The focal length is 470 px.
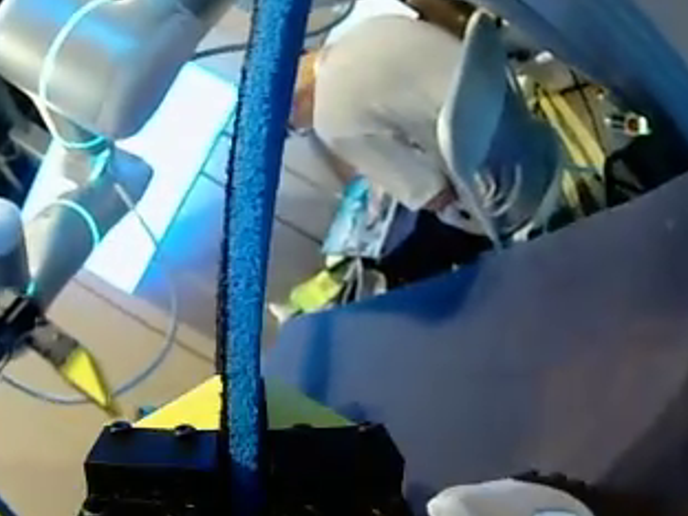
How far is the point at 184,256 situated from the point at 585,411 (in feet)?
6.698

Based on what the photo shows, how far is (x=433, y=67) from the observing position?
35.25 inches

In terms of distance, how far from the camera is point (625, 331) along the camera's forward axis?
0.913ft

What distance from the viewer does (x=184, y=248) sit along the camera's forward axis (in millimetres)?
2089

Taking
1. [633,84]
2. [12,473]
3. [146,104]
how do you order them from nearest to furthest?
[146,104], [633,84], [12,473]

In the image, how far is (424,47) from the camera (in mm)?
917

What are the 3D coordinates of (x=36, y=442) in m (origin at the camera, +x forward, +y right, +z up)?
(1.942, -1.545, -1.046)

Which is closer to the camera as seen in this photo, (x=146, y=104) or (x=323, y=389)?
(x=146, y=104)

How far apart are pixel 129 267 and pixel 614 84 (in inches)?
76.73

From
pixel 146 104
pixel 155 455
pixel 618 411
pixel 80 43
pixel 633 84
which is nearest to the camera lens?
pixel 155 455

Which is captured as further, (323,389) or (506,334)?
(323,389)

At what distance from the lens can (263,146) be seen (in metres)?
0.066

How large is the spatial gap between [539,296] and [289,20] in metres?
0.376

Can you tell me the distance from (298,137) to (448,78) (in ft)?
3.836

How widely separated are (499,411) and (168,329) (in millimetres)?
2083

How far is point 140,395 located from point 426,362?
6.663ft

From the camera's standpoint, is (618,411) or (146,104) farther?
(146,104)

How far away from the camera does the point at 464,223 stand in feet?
3.561

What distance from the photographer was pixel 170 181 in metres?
1.833

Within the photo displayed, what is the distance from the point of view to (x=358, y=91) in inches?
35.69

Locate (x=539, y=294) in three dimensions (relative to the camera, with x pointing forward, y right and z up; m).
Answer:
(0.388, 0.174, -0.035)

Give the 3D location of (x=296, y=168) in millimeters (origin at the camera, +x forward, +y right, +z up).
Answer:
(2032, -207, 394)

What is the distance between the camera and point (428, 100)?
2.905 feet
